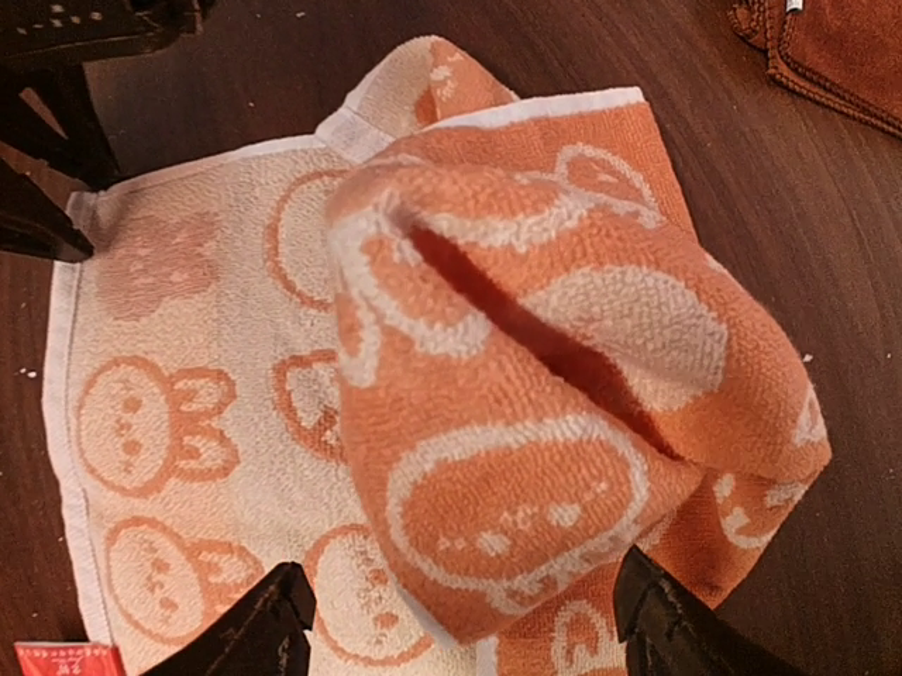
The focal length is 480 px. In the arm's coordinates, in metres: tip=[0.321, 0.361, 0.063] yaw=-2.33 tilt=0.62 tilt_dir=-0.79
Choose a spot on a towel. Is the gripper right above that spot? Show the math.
Towel: at (424, 351)
Where the gripper would land: (465, 590)
Gap right in the image ≈ -0.005 m
Gap up in the image ≈ 0.046 m
Image right, in the arm's axes = (cos(yaw), sin(yaw)) = (cos(-2.33), sin(-2.33)) = (-0.688, -0.725)
Image up, in the arm's axes = (-sin(yaw), cos(yaw)) = (0.725, -0.688)
Move = gap right * image right + gap up * image up = -0.005 * (-0.688, -0.725) + 0.046 * (0.725, -0.688) = (0.037, -0.028) m
New position = tip + move = (0.321, 0.361) + (0.037, -0.028) = (0.358, 0.333) m
Length of the move = sqrt(0.037^2 + (-0.028)^2) = 0.046 m
Lined up (within 0.02 m)? 0.046 >= 0.02, so no
